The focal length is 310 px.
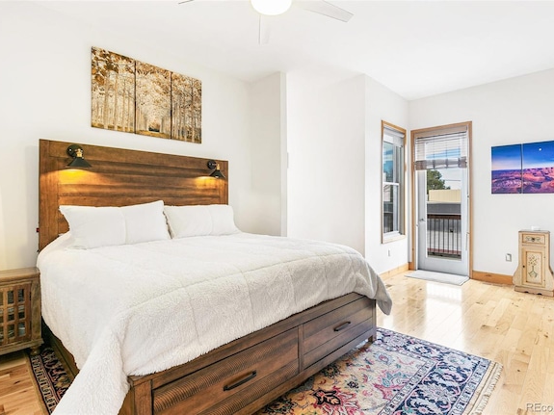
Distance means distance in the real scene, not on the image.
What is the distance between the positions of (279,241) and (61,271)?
60.8 inches

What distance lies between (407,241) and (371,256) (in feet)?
3.94

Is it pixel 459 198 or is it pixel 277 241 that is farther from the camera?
pixel 459 198

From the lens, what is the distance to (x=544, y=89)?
3955 mm

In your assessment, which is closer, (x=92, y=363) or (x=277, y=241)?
(x=92, y=363)

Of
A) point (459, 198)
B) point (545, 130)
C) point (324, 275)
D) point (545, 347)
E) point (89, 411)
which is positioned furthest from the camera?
point (459, 198)

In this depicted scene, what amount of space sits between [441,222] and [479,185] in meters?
0.79

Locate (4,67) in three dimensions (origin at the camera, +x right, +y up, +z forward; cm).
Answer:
(-221, 113, 251)

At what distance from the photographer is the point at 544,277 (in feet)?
12.4

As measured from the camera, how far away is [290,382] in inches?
70.0

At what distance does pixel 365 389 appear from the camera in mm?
1909

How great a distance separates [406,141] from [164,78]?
383 centimetres

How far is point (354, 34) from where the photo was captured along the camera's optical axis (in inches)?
122

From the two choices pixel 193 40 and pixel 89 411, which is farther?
pixel 193 40

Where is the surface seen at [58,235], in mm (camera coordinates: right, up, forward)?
(-1887, -241, 2666)

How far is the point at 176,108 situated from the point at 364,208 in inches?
106

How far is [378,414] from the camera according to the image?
1682 millimetres

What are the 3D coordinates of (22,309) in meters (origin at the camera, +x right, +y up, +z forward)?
(-1.89, -0.76, 2.30)

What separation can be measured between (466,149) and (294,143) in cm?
263

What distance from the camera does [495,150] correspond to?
169 inches

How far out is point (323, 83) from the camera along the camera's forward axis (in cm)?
448

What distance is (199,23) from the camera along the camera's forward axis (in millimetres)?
2899

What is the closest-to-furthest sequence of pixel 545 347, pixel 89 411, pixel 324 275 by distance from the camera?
pixel 89 411 → pixel 324 275 → pixel 545 347
